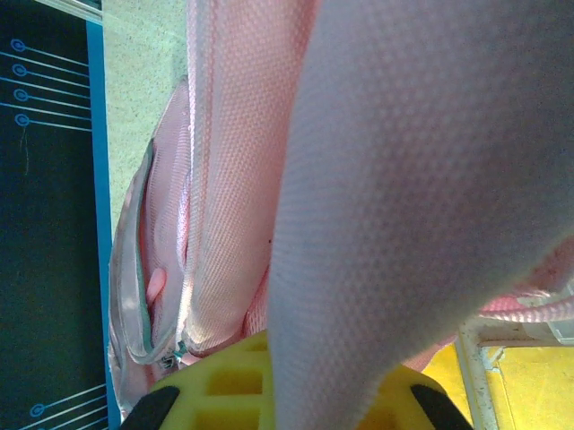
1. For this image, determine the depth of pixel [20, 81].
Its depth is about 0.512 m.
2. Looking at this photo, what's the depth of pixel [73, 23]?
I'd estimate 0.571 m.
3. how far away is pixel [224, 359] from the camera in this shot
It's 0.073 m away.
4. How far from pixel [224, 359] is pixel [112, 153]?
approx 0.533 m
5. Pixel [83, 326] — depth?
I'd estimate 0.567 m.
6. Checking: how far is pixel [45, 113] from my camera right now?
It's roughly 0.535 m from the lens.
7. Can you tell how far pixel [112, 153] is from the camera?
Pixel [112, 153] sits about 0.526 m away.
8. How far is pixel [64, 141] from me, looking through this camera?
It's about 0.555 m away.
